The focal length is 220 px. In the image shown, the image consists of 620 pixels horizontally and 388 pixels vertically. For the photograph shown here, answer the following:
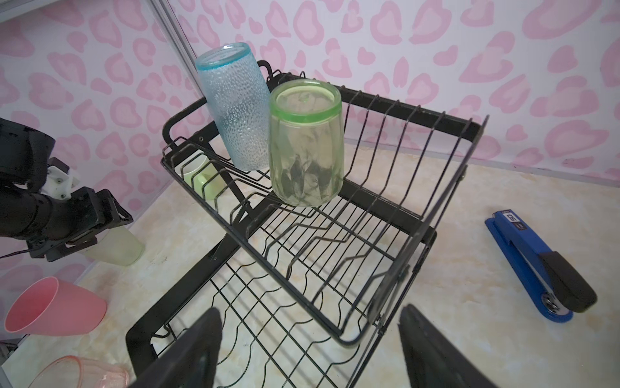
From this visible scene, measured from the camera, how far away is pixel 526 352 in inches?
11.05

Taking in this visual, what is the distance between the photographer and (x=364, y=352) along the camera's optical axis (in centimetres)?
29.9

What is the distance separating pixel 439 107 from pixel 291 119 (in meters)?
0.415

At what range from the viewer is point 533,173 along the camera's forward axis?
430 mm

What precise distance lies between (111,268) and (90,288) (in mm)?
48

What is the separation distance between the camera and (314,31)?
1.493 ft

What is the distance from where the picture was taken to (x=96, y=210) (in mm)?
342

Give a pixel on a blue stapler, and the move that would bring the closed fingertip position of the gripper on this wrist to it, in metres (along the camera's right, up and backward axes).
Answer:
[536, 265], offset (0.319, -0.041, -0.207)

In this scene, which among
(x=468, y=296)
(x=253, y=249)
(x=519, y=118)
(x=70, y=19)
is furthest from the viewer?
(x=70, y=19)

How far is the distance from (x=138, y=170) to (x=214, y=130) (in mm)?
493

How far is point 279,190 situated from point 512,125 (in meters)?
0.478

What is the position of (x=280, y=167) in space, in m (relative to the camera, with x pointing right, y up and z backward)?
(-0.026, 0.024, -0.201)

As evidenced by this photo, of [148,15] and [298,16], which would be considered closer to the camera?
[298,16]

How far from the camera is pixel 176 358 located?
0.218ft

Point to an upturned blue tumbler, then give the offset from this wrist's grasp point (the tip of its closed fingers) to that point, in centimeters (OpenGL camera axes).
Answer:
[234,110], offset (-7.6, 13.4, -13.3)

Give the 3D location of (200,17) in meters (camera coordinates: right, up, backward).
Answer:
(-0.273, 0.421, -0.549)

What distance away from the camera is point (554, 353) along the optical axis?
27.5 cm

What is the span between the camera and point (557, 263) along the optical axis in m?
0.285

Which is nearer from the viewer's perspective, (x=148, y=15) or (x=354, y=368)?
(x=354, y=368)
